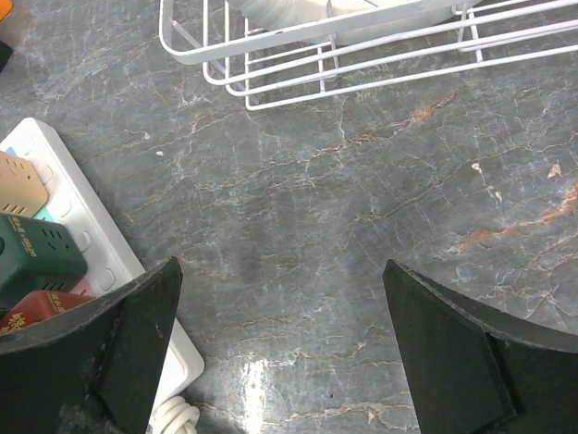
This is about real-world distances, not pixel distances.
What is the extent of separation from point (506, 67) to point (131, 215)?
1.081 feet

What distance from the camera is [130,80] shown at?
364 mm

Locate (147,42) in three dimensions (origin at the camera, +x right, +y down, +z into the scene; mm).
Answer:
(-146, -180, 369)

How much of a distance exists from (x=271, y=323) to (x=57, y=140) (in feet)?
0.913

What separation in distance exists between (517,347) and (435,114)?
24.3cm

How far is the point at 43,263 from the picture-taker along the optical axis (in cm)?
25.2

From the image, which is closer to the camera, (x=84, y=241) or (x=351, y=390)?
(x=351, y=390)

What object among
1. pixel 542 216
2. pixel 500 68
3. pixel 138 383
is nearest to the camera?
pixel 138 383

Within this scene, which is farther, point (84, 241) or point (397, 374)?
point (84, 241)

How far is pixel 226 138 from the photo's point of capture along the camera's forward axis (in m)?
0.319

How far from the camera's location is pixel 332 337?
259mm

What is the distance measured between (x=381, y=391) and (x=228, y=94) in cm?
27.1

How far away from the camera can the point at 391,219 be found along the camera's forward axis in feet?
0.869

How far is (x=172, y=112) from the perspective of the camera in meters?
0.341

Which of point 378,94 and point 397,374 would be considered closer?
point 397,374

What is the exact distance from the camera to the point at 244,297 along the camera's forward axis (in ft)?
0.929

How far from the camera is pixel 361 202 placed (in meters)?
0.274

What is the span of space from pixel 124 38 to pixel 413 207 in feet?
1.123

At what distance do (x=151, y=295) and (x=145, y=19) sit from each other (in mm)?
363

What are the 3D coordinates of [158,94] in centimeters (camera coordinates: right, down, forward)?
(-12.7, -11.9, 35.0)

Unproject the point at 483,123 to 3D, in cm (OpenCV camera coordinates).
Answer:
(14.1, -6.8, 26.1)

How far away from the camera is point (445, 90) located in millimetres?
274

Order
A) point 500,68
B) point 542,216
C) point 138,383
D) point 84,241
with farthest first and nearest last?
1. point 84,241
2. point 500,68
3. point 542,216
4. point 138,383
